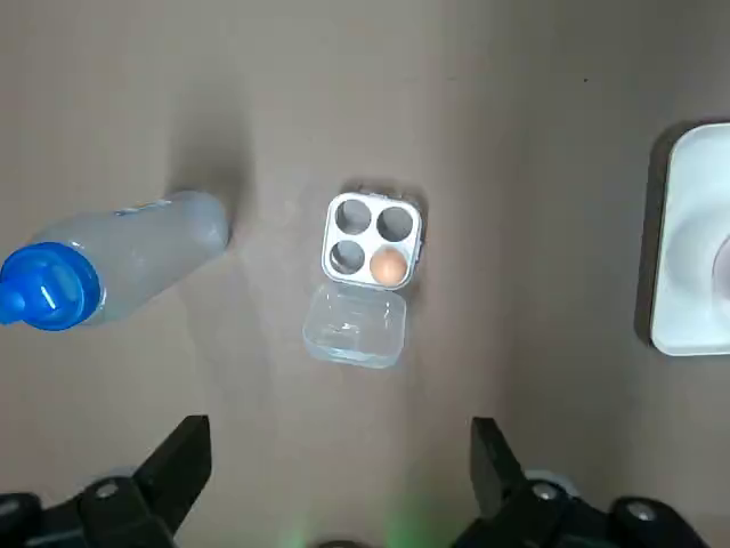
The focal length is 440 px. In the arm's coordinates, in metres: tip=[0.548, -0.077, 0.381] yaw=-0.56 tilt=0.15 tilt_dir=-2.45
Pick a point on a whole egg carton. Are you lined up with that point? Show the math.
Whole egg carton: pixel (374, 236)
Where the gripper would land: (379, 242)
Error right in the picture ≈ -0.006 m
Error up in the picture ≈ 0.006 m
Picture right, in the arm's axes = (cos(yaw), sin(yaw)) = (cos(-0.56), sin(-0.56)) = (0.847, -0.531)
Picture up, in the arm's axes = (-sin(yaw), cos(yaw)) = (0.531, 0.847)
Move = error right · picture right + error up · picture up = -0.006 · (0.847, -0.531) + 0.006 · (0.531, 0.847) = (-0.002, 0.008) m
Goal = tip + move = (0.548, -0.077) + (-0.002, 0.008) = (0.546, -0.069) m
Length of the move = √((-0.002)² + 0.008²) = 0.008 m
Lined up (within 0.02 m)? 0.008 < 0.02, so yes
